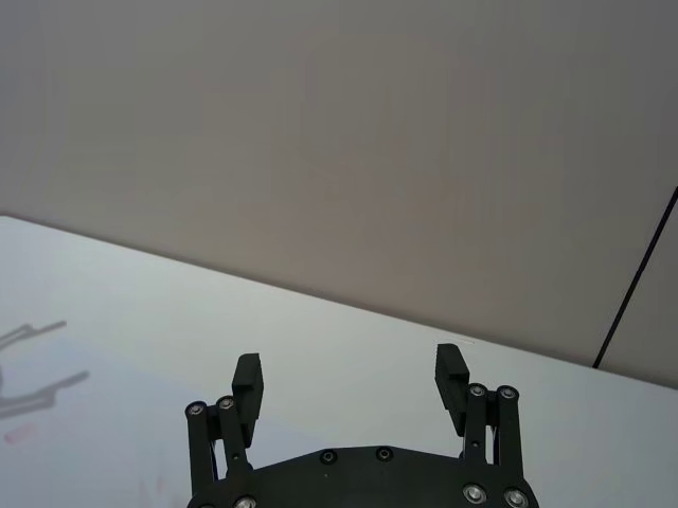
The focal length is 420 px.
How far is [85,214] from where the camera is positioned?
57.3 cm

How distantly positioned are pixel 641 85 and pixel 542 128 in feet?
0.221

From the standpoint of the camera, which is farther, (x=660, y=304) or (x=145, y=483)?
(x=660, y=304)

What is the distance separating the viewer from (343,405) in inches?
14.15

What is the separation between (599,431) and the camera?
350mm

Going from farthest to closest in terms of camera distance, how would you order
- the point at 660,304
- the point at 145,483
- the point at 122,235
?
the point at 122,235, the point at 660,304, the point at 145,483

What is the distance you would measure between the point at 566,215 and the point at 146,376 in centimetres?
39.6

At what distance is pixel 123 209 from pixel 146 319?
0.193 metres

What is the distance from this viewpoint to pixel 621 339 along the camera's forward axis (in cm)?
40.0

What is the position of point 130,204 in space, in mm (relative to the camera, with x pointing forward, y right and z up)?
(534, -271, 64)

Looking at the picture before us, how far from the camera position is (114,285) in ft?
1.542

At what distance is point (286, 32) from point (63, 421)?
1.213ft

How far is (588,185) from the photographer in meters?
0.343

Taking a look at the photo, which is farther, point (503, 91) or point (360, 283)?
point (360, 283)

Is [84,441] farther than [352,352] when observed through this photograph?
No

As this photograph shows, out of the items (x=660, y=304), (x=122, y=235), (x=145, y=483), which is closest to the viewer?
(x=145, y=483)

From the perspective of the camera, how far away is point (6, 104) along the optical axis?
0.517 meters

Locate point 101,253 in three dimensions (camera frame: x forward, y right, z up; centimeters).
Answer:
(52.1, -30.3, 0.1)

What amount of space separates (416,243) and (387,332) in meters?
0.097

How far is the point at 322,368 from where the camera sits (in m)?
0.389

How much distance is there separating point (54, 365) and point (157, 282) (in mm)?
137

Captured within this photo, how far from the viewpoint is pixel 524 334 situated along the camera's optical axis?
431 millimetres

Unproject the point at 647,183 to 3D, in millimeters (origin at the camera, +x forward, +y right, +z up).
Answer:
(325, 242, 56)
